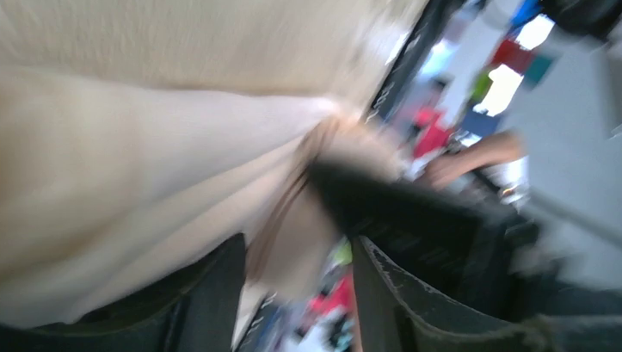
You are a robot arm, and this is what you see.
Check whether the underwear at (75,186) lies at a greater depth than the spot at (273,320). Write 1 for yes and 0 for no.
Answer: 0
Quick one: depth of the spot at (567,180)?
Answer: Around 8.4ft.
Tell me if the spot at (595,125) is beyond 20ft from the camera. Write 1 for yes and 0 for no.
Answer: 0
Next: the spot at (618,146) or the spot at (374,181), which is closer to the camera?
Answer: The spot at (374,181) is nearer.
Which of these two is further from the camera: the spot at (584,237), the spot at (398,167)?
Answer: The spot at (584,237) is more distant.
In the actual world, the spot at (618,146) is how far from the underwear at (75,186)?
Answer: About 10.5ft.
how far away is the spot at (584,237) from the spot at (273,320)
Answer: ~9.8ft
